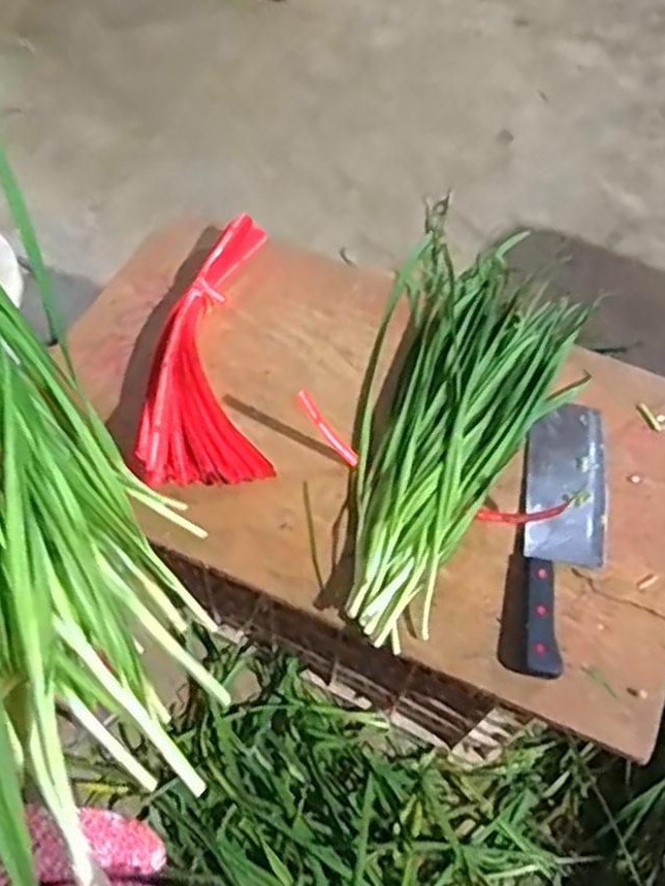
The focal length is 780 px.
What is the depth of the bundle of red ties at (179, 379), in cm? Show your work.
Opposite edges: (242, 214), (251, 482)
Actual size: about 25.5 cm
Size in the image = sqrt((251 - 242)^2 + (482 - 214)^2) = 268 px
Depth = focal length * actual size / size in the image = 780 * 25.5 / 268 = 74.2 cm
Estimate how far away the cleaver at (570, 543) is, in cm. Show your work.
Opposite edges: (560, 407), (560, 675)
Actual size: about 22.9 cm
Size in the image = 675 - 407 = 268 px
Depth = focal length * actual size / size in the image = 780 * 22.9 / 268 = 66.6 cm
